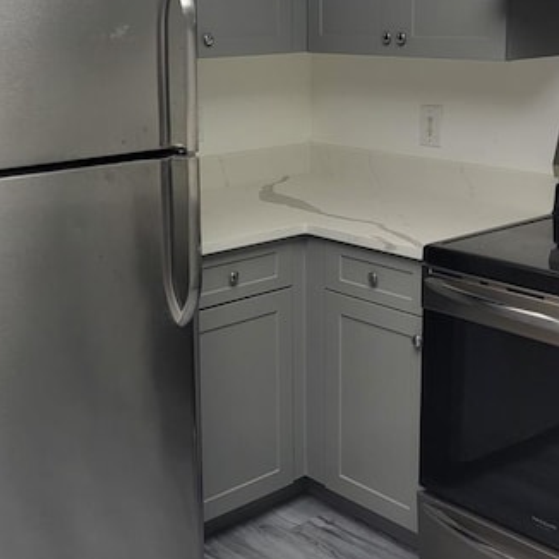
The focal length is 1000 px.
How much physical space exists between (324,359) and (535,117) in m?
0.92

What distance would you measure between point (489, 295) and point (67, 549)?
109 cm

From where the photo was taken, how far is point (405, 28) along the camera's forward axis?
9.28 feet

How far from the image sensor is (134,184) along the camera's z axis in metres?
2.14

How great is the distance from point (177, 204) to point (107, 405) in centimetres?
46

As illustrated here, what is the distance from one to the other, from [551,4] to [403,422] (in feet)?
3.90

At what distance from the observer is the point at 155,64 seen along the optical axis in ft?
6.93

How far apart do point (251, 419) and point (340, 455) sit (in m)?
0.28

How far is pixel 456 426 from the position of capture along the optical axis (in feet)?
8.20

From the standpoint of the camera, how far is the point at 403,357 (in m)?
2.63

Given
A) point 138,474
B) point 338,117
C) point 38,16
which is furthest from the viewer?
point 338,117

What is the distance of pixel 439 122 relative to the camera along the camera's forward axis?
3104 millimetres

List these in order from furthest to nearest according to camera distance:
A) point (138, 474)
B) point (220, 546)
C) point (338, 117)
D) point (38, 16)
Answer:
point (338, 117) → point (220, 546) → point (138, 474) → point (38, 16)

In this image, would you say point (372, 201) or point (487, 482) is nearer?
point (487, 482)

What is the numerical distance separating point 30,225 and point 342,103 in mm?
1653

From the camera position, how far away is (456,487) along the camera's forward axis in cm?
254

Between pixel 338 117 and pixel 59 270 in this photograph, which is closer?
pixel 59 270

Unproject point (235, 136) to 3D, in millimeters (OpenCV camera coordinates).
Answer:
(-146, -477, 3313)

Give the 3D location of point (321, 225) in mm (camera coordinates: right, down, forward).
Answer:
(115, -148, 2737)

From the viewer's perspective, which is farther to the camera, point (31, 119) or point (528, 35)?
point (528, 35)

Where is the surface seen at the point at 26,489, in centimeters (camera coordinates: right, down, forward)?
(-52, 43, 213)

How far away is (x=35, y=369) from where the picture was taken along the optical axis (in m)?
2.08

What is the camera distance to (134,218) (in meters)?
2.16
